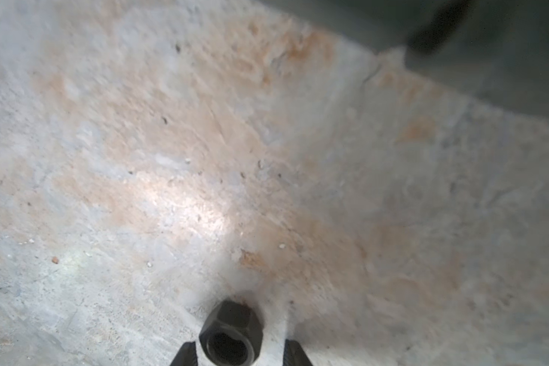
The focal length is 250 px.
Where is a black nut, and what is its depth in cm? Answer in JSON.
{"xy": [230, 334], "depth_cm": 9.0}
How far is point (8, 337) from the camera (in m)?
0.144
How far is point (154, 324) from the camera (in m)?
0.112
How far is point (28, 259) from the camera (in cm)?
11.4
